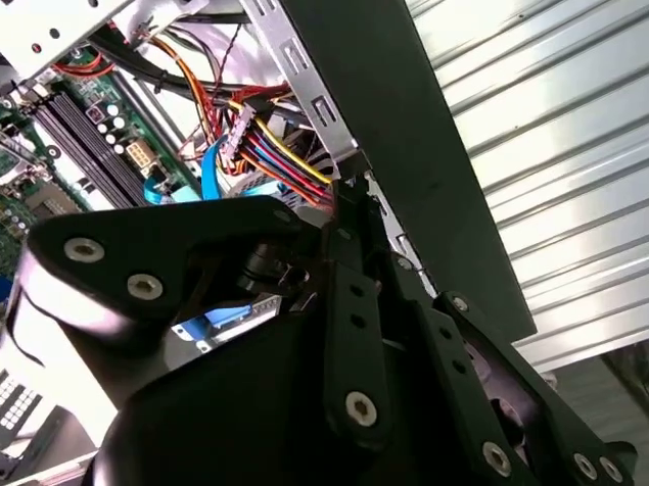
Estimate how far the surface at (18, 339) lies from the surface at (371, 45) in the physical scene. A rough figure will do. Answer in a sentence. The direct distance between the surface at (371, 45) and the surface at (18, 339) works out to 13 centimetres.
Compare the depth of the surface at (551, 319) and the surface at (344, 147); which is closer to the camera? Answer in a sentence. Comparing the surface at (551, 319) with the surface at (344, 147), the nearer to the camera is the surface at (344, 147).
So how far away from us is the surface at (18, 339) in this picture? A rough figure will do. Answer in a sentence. The surface at (18, 339) lies at roughly 8 centimetres from the camera.
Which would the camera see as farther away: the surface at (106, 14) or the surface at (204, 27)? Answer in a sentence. Between the surface at (106, 14) and the surface at (204, 27), the greater distance from the camera belongs to the surface at (204, 27).
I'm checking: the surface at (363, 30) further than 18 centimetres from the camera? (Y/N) N
